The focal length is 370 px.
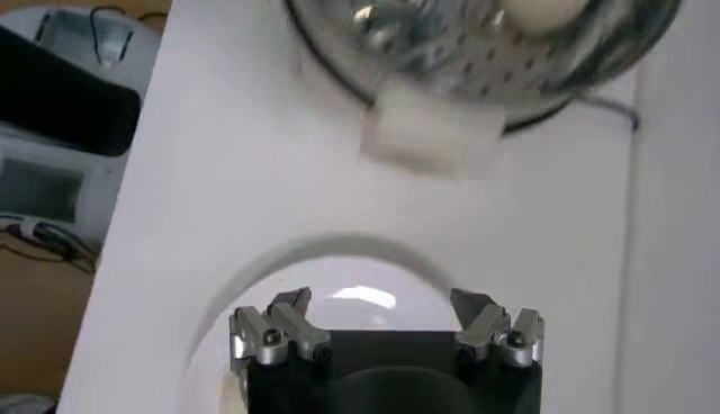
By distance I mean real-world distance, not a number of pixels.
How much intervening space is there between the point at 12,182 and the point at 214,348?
805mm

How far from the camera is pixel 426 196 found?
43.4 centimetres

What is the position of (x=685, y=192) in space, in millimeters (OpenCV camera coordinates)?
(357, -17, 406)

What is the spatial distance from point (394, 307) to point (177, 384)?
238 mm

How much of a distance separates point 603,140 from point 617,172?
4.5cm

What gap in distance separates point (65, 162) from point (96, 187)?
0.285 feet

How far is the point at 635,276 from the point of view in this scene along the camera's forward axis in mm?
448

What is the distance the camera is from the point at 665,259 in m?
0.41

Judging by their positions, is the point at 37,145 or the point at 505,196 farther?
the point at 37,145

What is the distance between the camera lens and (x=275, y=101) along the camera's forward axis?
423 mm

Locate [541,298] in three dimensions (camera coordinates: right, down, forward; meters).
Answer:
(0.213, 0.108, 0.439)

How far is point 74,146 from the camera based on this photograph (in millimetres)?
815

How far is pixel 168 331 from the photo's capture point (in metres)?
0.38

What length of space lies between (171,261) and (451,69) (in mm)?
336

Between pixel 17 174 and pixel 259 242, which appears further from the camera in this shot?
pixel 17 174

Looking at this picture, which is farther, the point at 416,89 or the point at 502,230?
the point at 502,230

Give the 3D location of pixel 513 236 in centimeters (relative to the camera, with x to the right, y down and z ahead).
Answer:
(18.0, 3.4, 44.3)

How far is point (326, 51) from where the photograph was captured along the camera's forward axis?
260mm

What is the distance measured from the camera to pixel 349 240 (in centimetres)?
41.6

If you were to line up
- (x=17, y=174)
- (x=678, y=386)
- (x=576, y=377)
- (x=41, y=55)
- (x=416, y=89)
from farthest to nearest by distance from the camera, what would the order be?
(x=17, y=174) → (x=41, y=55) → (x=576, y=377) → (x=678, y=386) → (x=416, y=89)

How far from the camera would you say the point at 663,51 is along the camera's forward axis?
47.6 centimetres

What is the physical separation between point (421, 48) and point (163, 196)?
304mm

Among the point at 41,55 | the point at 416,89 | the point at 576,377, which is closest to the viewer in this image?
the point at 416,89
